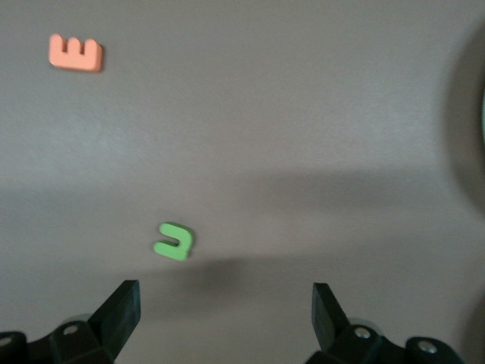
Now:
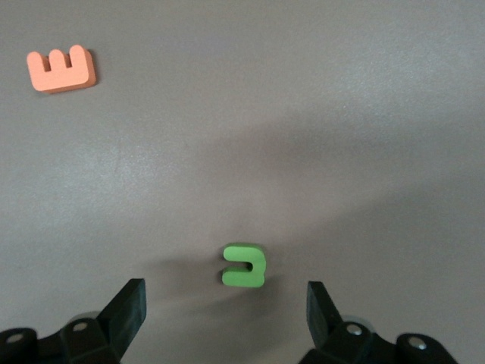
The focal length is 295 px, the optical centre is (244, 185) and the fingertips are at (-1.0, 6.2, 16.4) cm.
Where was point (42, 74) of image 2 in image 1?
[58, 53]
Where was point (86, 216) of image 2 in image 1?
[62, 170]
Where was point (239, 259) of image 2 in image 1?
[171, 235]
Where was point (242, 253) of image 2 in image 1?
[175, 232]
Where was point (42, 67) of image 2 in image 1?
[60, 47]
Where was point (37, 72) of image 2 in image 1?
[55, 50]
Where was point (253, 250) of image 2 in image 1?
[184, 231]
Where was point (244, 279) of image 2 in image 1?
[171, 252]
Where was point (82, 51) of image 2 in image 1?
[95, 45]
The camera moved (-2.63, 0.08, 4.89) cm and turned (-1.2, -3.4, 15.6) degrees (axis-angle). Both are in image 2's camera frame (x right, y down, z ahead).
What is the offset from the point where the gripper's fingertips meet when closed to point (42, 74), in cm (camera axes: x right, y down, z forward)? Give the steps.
Match in image 1: (58, 53)
Lens distortion: small
With the camera's turn undone = (58, 53) rotated by (1.2, 3.4, -15.6) degrees = (52, 102)
Disparity in y = 102 − 74 = 28 px
Pixels from centre = 102 − 185 = -83 px
Depth = (focal length × move down − pixels from centre × move ahead) ÷ disparity = (295 × 0.08 − (-83) × 4.89) ÷ 28 = (23.6 − (-405.87)) ÷ 28 = 429.47 ÷ 28 = 15.3 cm
Right of the camera ≈ -10.6 cm
Down from the camera ≈ -5.8 cm
Offset = (right, down, depth) − fingertips = (-10.6, -5.8, 15.3) − (-1.0, 6.2, 16.4) = (-9.6, -12.0, -1.1) cm
Would the fingertips close on that exact spot? no
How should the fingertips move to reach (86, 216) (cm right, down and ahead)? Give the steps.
Match in image 1: (62, 170)
Lens distortion: small
With the camera's turn undone = (62, 170) rotated by (1.2, 3.4, -15.6) degrees = (87, 210)
Disparity in y = 210 − 216 = -6 px, too small to triangulate
Estimated depth ≈ 17.1 cm
Right of the camera = (x − centre x) × depth ÷ focal length = (86 − 244) × 17.1 ÷ 295 = -9.2 cm
Down from the camera = (y − centre y) × depth ÷ focal length = (216 − 185) × 17.1 ÷ 295 = 1.8 cm
Offset = (right, down, depth) − fingertips = (-9.2, 1.8, 17.1) − (-1.0, 6.2, 16.4) = (-8.2, -4.4, 0.7) cm
Would the fingertips close on that exact spot? no
